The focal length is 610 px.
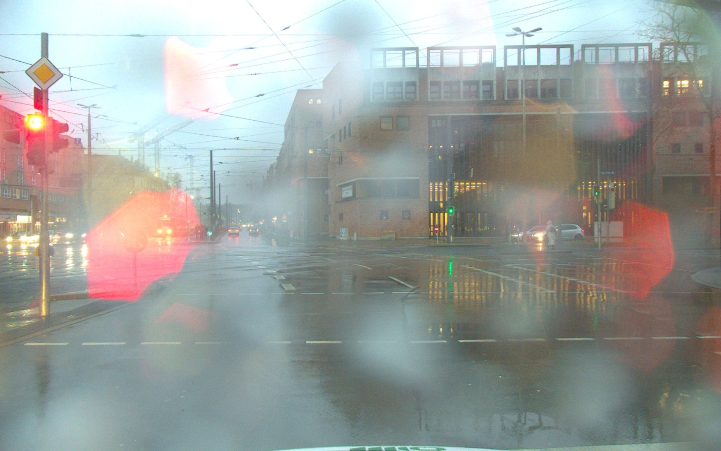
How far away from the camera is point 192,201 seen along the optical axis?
56.4 m

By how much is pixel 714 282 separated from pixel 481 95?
51.4 metres

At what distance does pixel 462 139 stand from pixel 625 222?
2446 cm

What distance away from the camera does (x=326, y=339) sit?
8.09m

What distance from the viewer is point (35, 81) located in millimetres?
10145

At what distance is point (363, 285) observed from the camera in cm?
6819

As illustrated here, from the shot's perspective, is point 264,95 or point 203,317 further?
point 264,95

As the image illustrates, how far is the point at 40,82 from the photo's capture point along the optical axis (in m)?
10.2

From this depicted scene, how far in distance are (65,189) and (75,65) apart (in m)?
2.02

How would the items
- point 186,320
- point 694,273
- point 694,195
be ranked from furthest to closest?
point 694,195
point 694,273
point 186,320

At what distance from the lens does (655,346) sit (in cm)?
771

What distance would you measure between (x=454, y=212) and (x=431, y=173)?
957cm

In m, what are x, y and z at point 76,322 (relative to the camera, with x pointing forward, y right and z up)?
(9.38, -4.49, -1.48)

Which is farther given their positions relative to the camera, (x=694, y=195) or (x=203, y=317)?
(x=694, y=195)

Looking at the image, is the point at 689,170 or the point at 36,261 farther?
the point at 689,170

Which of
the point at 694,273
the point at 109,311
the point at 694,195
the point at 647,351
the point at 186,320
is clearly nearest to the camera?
the point at 647,351

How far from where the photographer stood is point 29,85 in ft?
33.1

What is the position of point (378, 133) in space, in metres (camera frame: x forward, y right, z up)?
(66.75, 1.33, 9.19)

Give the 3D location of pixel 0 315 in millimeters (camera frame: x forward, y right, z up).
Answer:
(10498, -6325, -1551)

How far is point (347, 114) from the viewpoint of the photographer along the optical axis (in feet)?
236

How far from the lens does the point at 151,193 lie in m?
11.1

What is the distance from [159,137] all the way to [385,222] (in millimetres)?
56010

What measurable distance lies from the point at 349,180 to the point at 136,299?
5896 cm
